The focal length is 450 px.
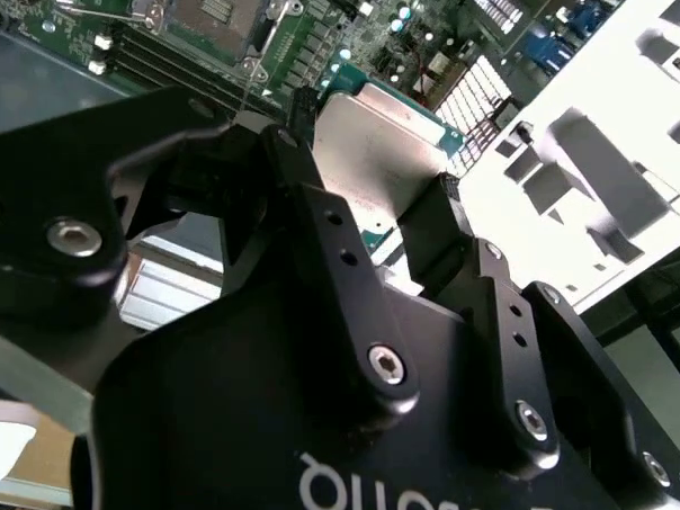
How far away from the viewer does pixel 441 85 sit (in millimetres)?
327

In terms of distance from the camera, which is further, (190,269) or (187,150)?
(190,269)

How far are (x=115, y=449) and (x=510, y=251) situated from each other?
467mm

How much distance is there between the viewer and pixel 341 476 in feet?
0.20

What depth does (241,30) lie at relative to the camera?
0.32m

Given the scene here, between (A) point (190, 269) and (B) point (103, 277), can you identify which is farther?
(A) point (190, 269)

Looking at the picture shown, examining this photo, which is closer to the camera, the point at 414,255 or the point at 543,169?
the point at 414,255

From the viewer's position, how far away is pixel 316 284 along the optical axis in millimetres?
77

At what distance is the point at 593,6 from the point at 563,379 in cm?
18.8

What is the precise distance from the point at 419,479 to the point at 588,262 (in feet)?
1.69

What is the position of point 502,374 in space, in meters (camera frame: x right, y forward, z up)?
(0.030, 0.082, -0.022)

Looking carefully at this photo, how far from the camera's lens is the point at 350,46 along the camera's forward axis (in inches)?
12.80

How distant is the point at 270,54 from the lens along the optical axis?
1.079 ft

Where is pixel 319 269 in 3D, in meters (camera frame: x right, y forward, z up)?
(-0.004, 0.078, -0.003)

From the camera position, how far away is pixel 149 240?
45.2 centimetres

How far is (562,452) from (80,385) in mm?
85

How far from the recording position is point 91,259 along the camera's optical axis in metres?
0.06
